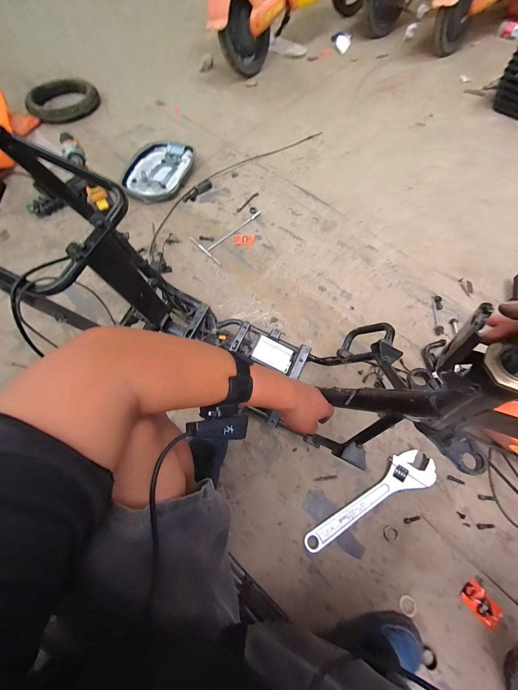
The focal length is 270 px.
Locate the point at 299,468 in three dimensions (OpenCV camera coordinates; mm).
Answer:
(102, 313, 677)

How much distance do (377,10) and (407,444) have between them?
2.511 m

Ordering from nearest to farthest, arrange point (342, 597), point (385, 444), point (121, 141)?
point (342, 597) < point (385, 444) < point (121, 141)

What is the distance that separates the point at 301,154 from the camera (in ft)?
4.003

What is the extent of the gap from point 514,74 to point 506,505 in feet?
6.251

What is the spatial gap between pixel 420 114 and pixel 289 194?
0.935 meters

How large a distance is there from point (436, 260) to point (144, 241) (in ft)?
3.507

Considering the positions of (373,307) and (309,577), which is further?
(373,307)

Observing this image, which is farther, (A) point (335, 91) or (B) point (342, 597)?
(A) point (335, 91)

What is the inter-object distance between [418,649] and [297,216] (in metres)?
1.221

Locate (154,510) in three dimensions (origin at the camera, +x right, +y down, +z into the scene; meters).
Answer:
(-0.105, 0.166, 0.268)

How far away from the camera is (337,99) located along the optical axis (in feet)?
4.750

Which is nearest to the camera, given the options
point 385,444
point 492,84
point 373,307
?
point 385,444

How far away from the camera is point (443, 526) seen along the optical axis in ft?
2.020

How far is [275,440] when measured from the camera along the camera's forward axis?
705 millimetres

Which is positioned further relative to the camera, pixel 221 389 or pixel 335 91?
pixel 335 91

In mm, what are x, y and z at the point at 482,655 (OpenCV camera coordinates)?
(441, 613, 528)

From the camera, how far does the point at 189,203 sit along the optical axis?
3.661ft

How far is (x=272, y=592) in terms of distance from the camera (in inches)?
22.04

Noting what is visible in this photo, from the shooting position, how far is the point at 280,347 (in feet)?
2.416

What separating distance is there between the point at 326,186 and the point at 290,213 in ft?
0.904

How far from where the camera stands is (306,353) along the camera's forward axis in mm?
727

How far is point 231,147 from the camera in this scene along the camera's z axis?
1269mm
